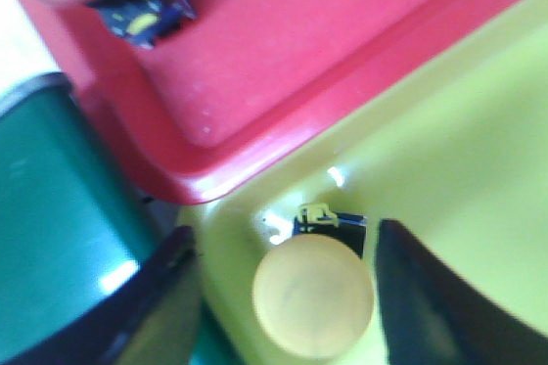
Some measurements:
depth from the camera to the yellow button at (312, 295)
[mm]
About 150 mm from the camera.
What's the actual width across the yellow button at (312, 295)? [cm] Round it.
Around 4 cm, I'd say.
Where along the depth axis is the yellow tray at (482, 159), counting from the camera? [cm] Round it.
It's 21 cm away.
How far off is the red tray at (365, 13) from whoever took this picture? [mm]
I'd estimate 218 mm.
